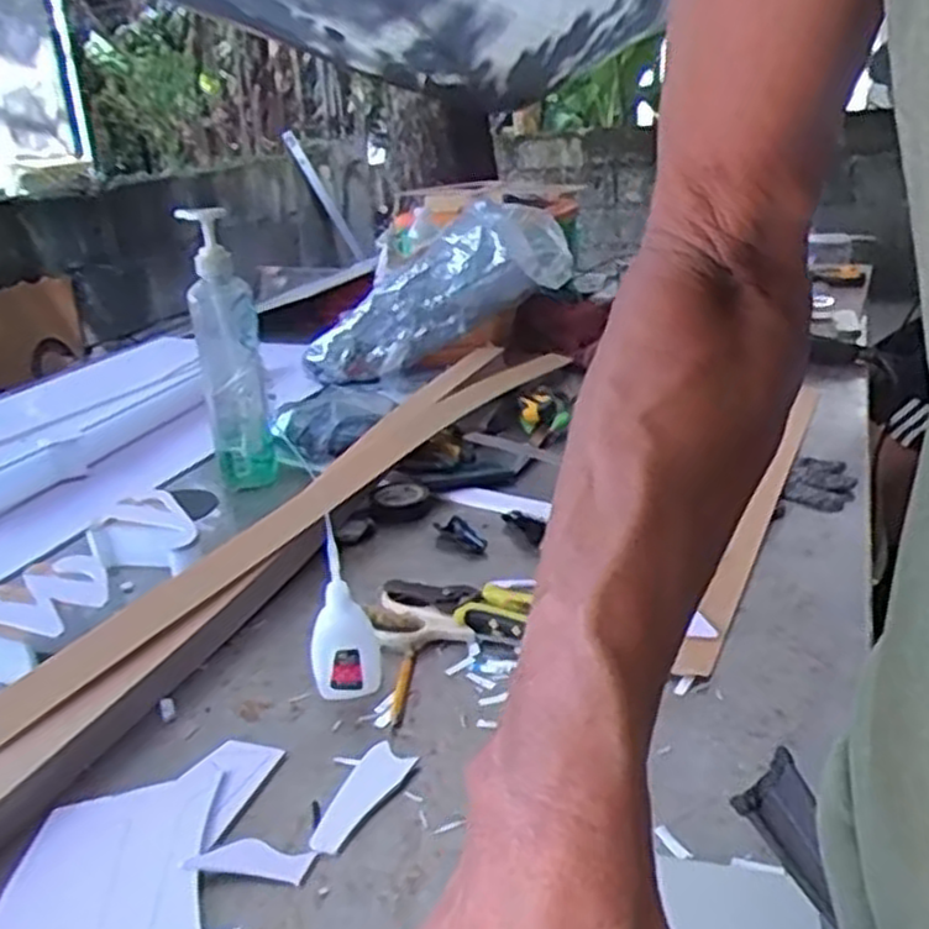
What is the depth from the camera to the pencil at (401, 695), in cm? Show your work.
Opposite edges: (411, 652), (392, 729)
True size across the view ≈ 5.3 cm
Apparent size = √((411 - 392)² + (729 - 652)²) = 79 px
Focal length ≈ 880 px
Depth = focal length × true size / apparent size = 880 × 5.3 / 79 = 59.0 cm
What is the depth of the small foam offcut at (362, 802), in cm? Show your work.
Opposite edges: (411, 756), (318, 854)
True size across the view ≈ 7.6 cm
Apparent size = √((411 - 318)² + (854 - 756)²) = 135 px
Depth = focal length × true size / apparent size = 880 × 7.6 / 135 = 49.5 cm
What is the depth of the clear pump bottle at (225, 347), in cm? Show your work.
Opposite edges: (204, 208), (254, 488)
True size across the view ≈ 29.1 cm
Apparent size = √((254 - 204)² + (488 - 208)²) = 284 px
Depth = focal length × true size / apparent size = 880 × 29.1 / 284 = 90.2 cm
